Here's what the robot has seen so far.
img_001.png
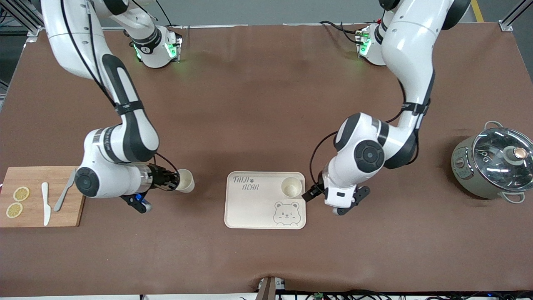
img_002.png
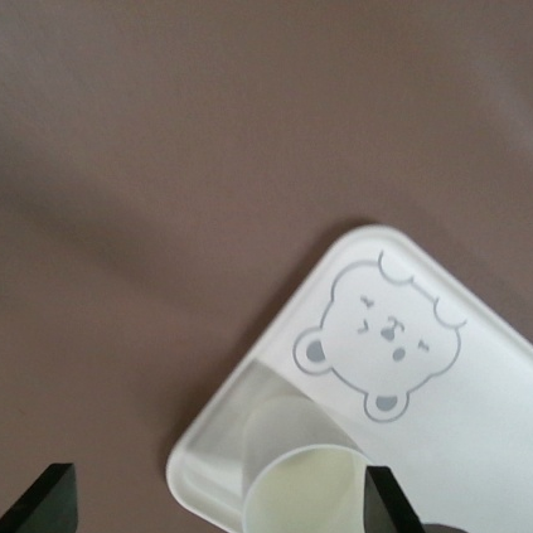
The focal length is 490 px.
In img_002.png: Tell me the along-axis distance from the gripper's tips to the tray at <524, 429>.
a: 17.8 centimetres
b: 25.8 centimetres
a: 17.8 centimetres
